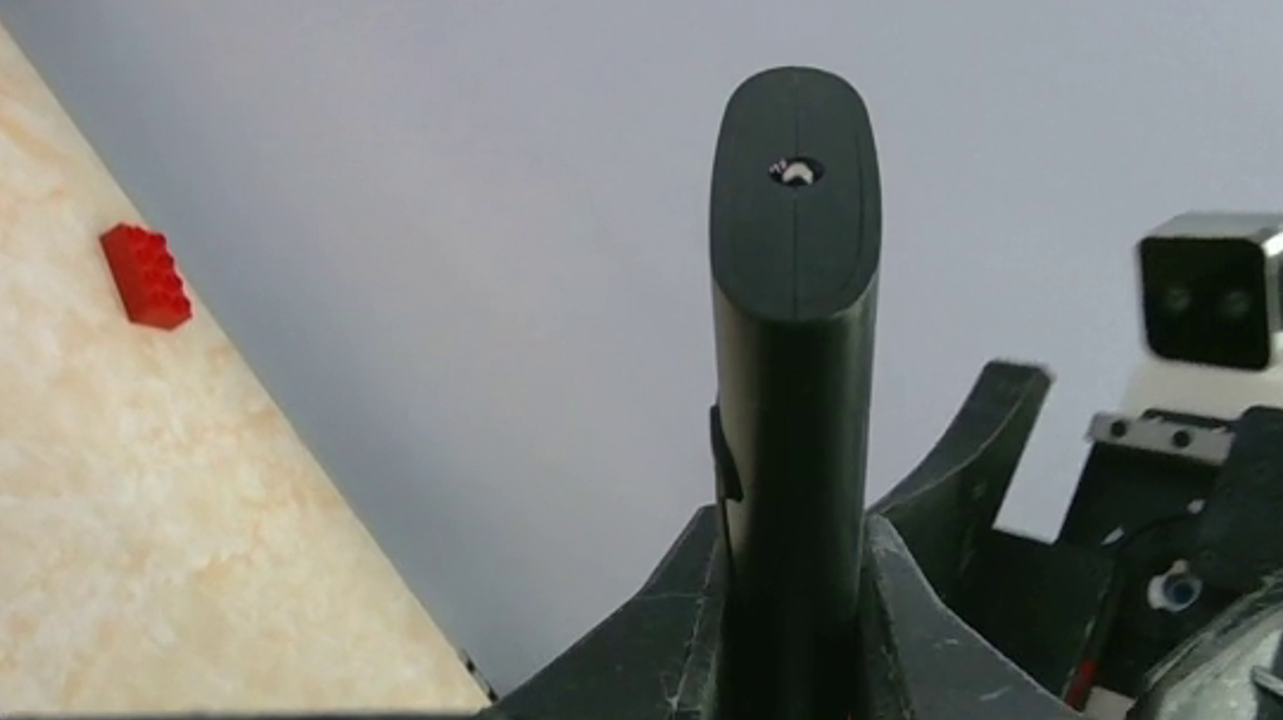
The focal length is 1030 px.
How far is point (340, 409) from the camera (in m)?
0.795
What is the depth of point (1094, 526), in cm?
30.3
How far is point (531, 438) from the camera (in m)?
0.797
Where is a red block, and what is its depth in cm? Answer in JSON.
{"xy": [134, 245], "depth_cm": 63.7}
